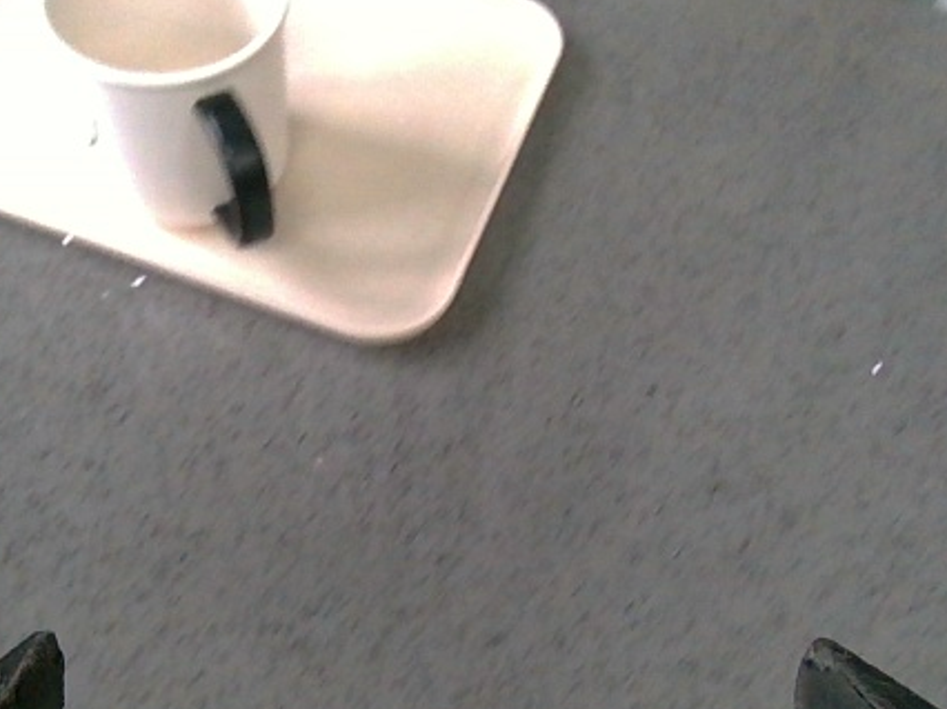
Q: Is the robot's tool lined up with the mug at (167,10), allowing 2 inches of error? Return a boolean.
A: False
Q: Is the robot's tool lined up with the handle at (247,214), allowing 1 inch of error? Return a boolean.
A: False
Q: What is the depth value of the handle at (247,214)?
A: 13.3 inches.
Q: Please estimate how far the mug at (167,10) lies ahead of the gripper tips along its pointing axis.
A: 13.3 inches.
